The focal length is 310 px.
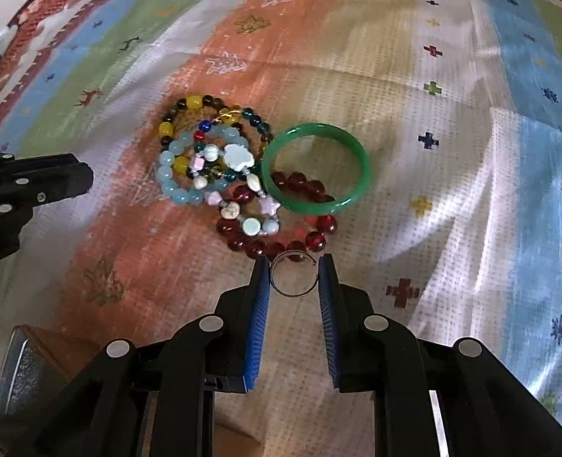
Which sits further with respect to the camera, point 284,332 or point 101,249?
point 101,249

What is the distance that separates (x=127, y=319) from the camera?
7.22 inches

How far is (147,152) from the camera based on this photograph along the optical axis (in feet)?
0.749

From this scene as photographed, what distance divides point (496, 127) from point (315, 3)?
9.43 inches

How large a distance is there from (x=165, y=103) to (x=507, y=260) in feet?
0.993

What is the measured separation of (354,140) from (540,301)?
0.602ft

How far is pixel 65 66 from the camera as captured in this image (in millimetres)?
299

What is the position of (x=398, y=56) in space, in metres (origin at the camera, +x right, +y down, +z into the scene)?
(0.108, -0.156, 0.235)

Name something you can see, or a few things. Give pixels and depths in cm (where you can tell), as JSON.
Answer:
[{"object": "green bangle", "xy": [314, 168]}, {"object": "blue beads", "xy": [180, 178], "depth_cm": 21.6}, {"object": "thin metal ring", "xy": [292, 274]}, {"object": "red beads", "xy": [277, 247], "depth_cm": 19.0}]

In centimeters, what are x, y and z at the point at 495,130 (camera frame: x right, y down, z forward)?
(17.4, -7.5, 19.6)

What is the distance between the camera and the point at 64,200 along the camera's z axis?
219 millimetres

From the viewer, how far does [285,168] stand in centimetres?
21.1

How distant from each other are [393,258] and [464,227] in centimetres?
5.5

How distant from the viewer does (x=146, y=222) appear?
0.679ft

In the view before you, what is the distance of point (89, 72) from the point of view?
0.922ft

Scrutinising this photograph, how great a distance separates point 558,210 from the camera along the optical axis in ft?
0.556

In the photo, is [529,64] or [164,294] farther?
[529,64]
